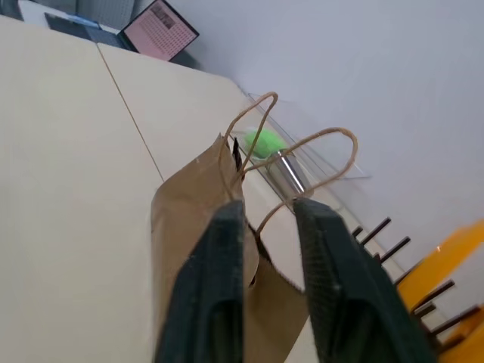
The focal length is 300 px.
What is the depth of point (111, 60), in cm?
58.7
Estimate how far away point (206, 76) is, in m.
0.803
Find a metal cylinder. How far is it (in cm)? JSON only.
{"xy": [286, 174], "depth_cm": 52.0}
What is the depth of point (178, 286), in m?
0.067
